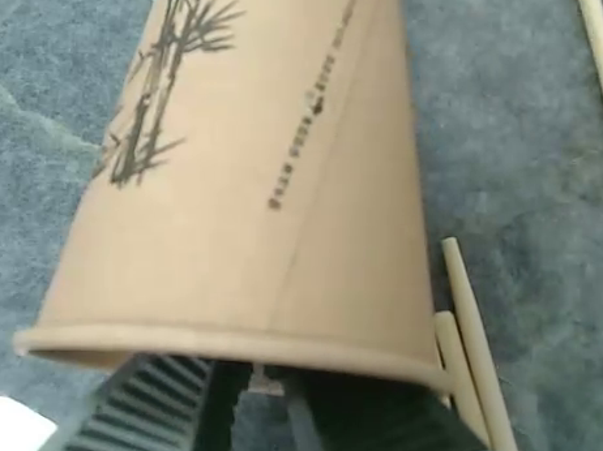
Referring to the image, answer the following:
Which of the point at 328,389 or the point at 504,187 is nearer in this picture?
the point at 328,389

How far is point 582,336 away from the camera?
6.38 inches

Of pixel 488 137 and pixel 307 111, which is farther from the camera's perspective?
pixel 488 137

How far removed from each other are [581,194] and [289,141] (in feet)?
0.373

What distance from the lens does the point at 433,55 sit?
0.588 feet

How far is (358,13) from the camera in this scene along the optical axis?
10.7 centimetres

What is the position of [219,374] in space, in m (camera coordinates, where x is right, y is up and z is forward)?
(-0.014, -0.025, 0.099)

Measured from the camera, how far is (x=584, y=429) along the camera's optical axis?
160mm

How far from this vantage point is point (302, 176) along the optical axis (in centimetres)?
8.8

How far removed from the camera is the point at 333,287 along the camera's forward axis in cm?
8.3

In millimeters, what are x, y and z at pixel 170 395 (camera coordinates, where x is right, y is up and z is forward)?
(-20, -26, 92)

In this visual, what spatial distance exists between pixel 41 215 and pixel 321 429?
0.389 ft

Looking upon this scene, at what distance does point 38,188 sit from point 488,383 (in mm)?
135

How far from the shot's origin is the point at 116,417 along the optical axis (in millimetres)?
88

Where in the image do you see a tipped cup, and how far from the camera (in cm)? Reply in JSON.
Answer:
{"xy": [248, 154], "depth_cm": 8.9}

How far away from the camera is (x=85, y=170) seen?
0.567ft

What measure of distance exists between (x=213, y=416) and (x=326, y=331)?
27 mm
